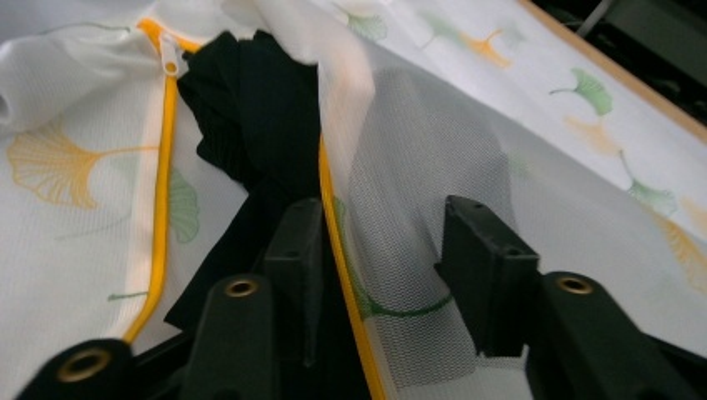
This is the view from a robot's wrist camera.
Prompt: Give me the direct distance from point column 696, row 165 to point column 287, row 260. [cm]
Response: 39.1 cm

Prompt: If I drew a straight line from point column 237, row 174 to point column 554, row 334, how long would it be? [cm]
Response: 16.3 cm

Prompt: Calculate the distance from point column 57, row 134 to point column 79, row 250. [cm]
Response: 6.3 cm

Prompt: Judging by depth only, is point column 696, row 165 nearer to the viewer than point column 150, row 267? Reply YES or NO.
Response: NO

Prompt: Is point column 554, row 334 nearer to the camera than point column 57, row 134, or the other way round?
Response: Point column 554, row 334

Prompt: Camera distance of point column 79, row 250? [cm]
Response: 16.5 cm

Prompt: I'm trying to figure out if point column 287, row 260 or point column 237, row 174 is closer to the camera. Which?
Response: Point column 287, row 260

